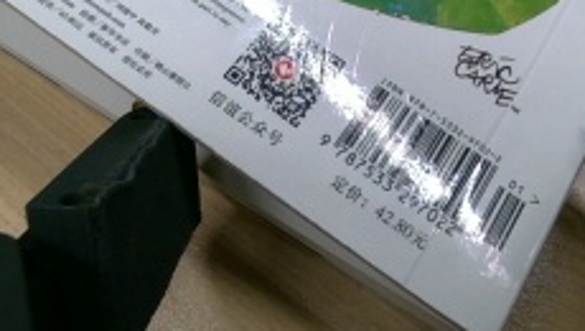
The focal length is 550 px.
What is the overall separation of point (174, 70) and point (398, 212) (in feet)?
0.139

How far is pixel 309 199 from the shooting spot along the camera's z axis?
8.1 cm

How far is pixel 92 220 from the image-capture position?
6.4cm

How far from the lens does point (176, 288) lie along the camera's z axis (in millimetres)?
108

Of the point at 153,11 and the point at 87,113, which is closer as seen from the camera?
the point at 153,11

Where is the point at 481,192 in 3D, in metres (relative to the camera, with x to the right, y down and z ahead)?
(0.029, 0.004, 0.082)

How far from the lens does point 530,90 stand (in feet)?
0.281

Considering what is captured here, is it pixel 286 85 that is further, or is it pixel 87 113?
pixel 87 113

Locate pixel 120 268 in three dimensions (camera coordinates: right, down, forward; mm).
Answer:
(-20, 12, 69)

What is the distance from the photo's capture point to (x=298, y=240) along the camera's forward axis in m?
0.108

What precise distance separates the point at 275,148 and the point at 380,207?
1.8 centimetres

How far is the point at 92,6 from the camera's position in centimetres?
9.7

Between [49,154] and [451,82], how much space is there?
0.087m

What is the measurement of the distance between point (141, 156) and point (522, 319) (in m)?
0.070

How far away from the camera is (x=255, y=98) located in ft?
0.285

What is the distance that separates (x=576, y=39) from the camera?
0.088 m

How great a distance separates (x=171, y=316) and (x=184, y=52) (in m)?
0.048

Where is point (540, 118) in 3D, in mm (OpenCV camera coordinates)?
(40, -7, 84)

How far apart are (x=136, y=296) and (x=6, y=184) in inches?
2.55

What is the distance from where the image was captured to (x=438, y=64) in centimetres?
8.6
